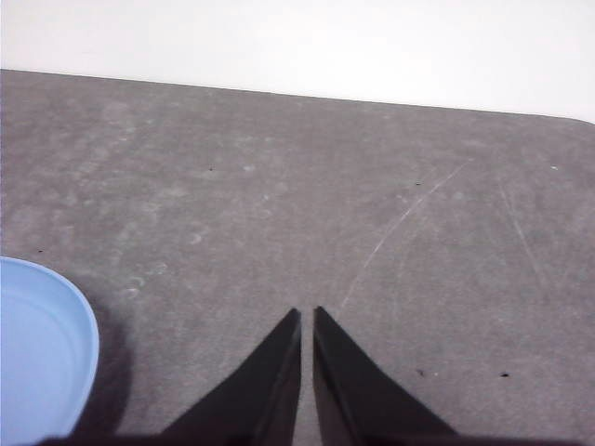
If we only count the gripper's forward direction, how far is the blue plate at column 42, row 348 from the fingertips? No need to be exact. Estimated 9 cm.
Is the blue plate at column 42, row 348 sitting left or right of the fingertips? I'm going with left.
